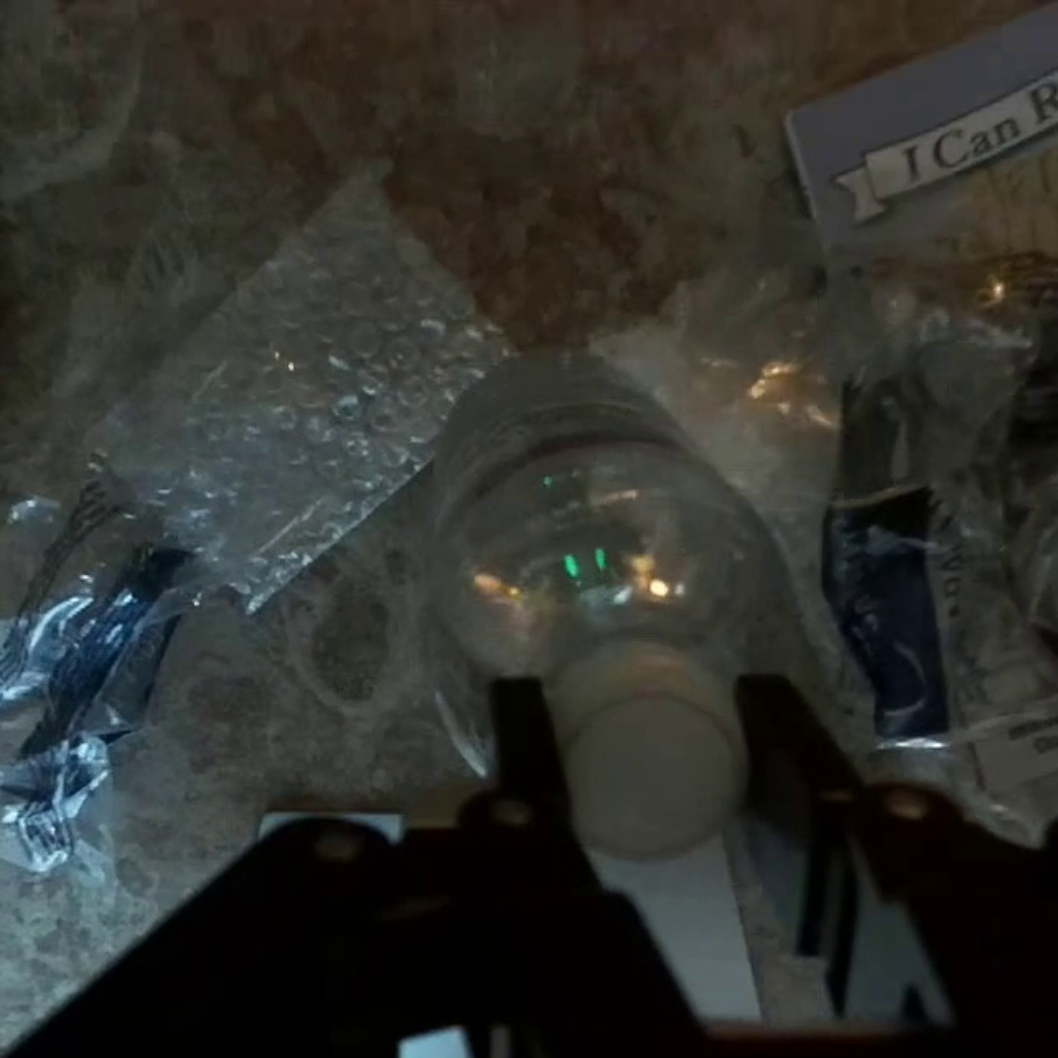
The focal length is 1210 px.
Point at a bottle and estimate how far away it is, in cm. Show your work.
Pixel: (600, 549)
Endpoints: (429, 593), (764, 618)
Size in the image = sqrt((764 - 429)**2 + (618 - 593)**2) = 336 px
Real size ~ 6.1 cm
Depth = focal length * real size / size in the image = 1210 * 6.1 / 336 = 22.0 cm
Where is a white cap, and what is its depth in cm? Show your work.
Pixel: (645, 711)
Endpoints: (628, 644), (674, 855)
Size in the image = sqrt((674 - 628)**2 + (855 - 644)**2) = 216 px
Real size ~ 3.0 cm
Depth = focal length * real size / size in the image = 1210 * 3.0 / 216 = 16.8 cm
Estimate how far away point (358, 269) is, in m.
0.380
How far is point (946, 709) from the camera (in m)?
0.357
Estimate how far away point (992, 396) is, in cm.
32.2
